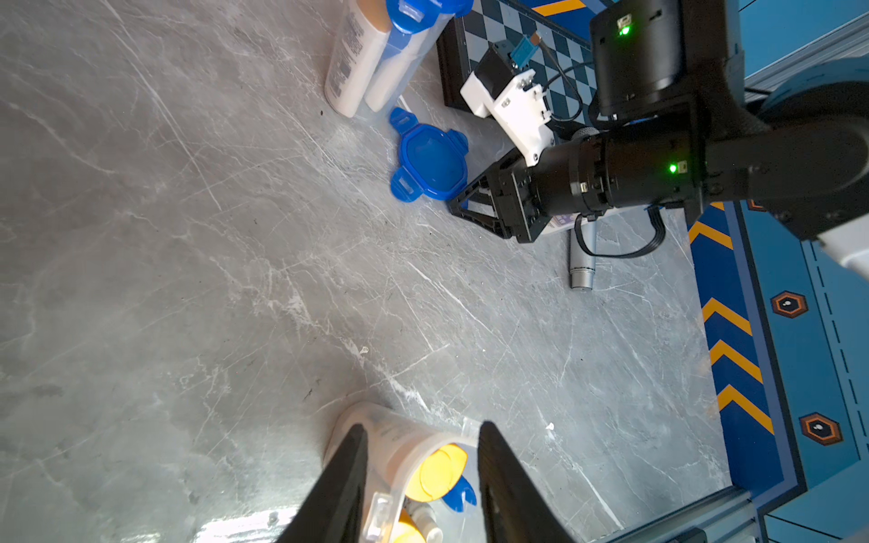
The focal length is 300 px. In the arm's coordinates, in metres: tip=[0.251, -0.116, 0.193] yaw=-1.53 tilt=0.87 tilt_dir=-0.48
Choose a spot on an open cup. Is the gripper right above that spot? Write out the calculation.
Open cup: pixel (396, 445)
Spot straight below the gripper: (313, 385)
Gap right in the image ≈ 0.021 m
Gap up in the image ≈ -0.019 m
Image right, in the arm's axes = (cos(yaw), sin(yaw)) = (cos(-1.53), sin(-1.53)) = (0.041, -0.999)
Image up, in the arm's axes = (-sin(yaw), cos(yaw)) = (0.999, 0.041)
Move = gap right × image right + gap up × image up = 0.021 × (0.041, -0.999) + (-0.019) × (0.999, 0.041) = (-0.018, -0.022) m
Target = tip + move = (0.251, -0.116) + (-0.018, -0.022) = (0.233, -0.138) m
Distance to move = √((-0.018)² + (-0.022)²) = 0.028 m
Lined up (within 0.02 m)? 0.028 ≥ 0.02, so no
